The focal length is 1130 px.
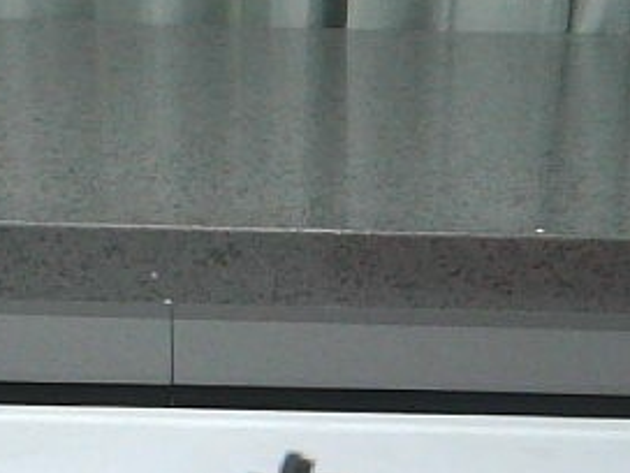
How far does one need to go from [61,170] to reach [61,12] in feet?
1.856

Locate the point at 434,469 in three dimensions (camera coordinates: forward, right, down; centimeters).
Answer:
(52.2, 5.5, 10.7)

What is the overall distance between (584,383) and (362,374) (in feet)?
0.370

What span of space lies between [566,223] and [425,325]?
0.084 m

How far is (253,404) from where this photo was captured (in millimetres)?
578

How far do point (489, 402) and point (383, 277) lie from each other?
0.094 meters

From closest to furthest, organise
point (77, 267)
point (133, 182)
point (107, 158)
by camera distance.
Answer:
point (77, 267) < point (133, 182) < point (107, 158)

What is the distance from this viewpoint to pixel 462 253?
542mm

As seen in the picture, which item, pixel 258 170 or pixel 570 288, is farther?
pixel 258 170

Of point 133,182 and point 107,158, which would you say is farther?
point 107,158

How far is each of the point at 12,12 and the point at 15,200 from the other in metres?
0.604

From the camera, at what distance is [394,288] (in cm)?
54.7

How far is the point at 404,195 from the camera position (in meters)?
0.595

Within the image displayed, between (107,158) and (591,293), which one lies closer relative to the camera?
(591,293)

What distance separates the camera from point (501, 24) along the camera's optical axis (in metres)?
1.176

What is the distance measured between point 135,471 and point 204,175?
0.596 ft

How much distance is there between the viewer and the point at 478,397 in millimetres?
582

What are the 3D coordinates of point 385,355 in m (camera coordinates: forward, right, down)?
(0.570, 0.036, 0.060)

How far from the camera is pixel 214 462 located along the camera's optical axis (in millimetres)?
517

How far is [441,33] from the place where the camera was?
112.1 cm

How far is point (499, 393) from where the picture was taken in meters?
0.582

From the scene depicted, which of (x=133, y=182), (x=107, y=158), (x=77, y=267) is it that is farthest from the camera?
(x=107, y=158)

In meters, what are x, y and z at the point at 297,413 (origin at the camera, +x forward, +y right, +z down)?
(0.565, -0.009, 0.089)
